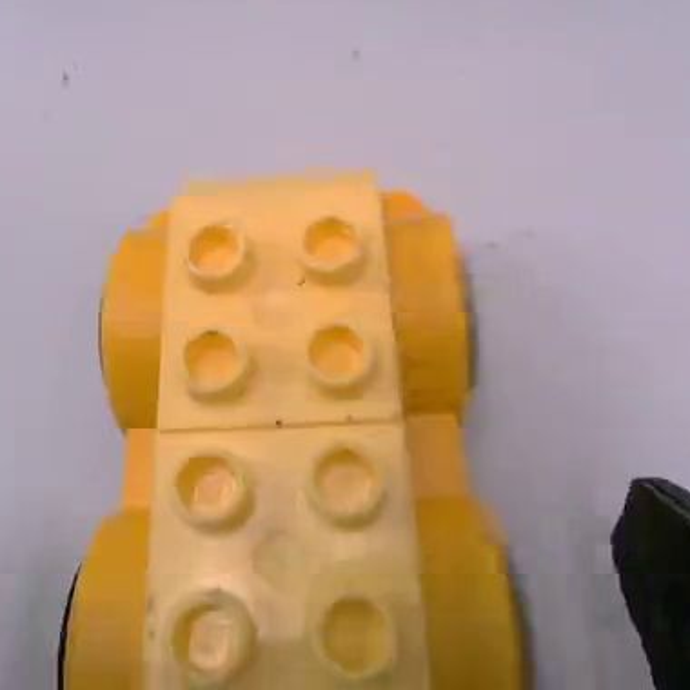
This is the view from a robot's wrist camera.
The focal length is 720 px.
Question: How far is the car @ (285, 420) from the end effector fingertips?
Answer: 15 mm

